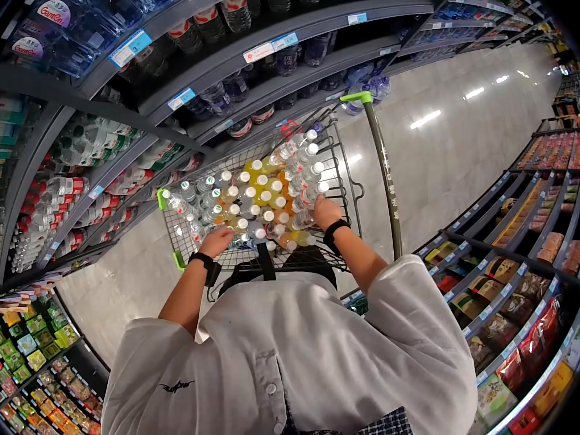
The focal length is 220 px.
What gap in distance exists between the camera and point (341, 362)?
20.7 centimetres

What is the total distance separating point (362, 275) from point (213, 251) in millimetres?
371

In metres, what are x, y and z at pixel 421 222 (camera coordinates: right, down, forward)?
(1.104, 0.043, 1.631)

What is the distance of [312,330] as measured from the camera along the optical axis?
10.53 inches

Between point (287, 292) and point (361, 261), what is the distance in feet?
0.547

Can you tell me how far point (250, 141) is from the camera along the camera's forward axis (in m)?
1.355

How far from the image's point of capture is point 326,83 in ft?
4.026

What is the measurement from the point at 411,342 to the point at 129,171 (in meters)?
1.142

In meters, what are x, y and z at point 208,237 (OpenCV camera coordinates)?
(-0.225, 0.056, 0.585)

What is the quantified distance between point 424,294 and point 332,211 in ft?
1.217

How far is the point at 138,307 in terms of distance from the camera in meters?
1.680

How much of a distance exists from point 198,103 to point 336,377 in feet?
2.894

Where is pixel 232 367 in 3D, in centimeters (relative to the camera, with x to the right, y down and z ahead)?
(-6.0, 16.3, 19.6)

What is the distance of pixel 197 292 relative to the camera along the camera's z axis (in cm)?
44.9

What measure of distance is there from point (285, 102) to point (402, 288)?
50.57 inches

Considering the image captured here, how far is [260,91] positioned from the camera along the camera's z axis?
33.86 inches

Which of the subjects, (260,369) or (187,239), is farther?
(187,239)

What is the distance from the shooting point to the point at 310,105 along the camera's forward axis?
1.342 m

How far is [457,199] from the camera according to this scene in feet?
5.504
